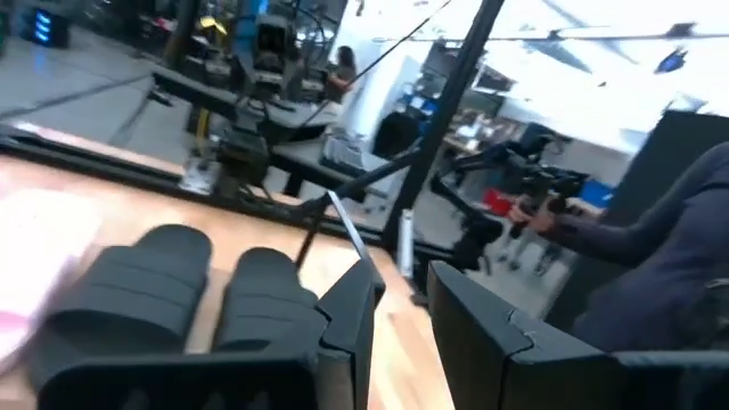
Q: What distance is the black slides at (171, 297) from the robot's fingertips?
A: ~24.6 cm
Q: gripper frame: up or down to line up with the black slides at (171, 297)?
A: down
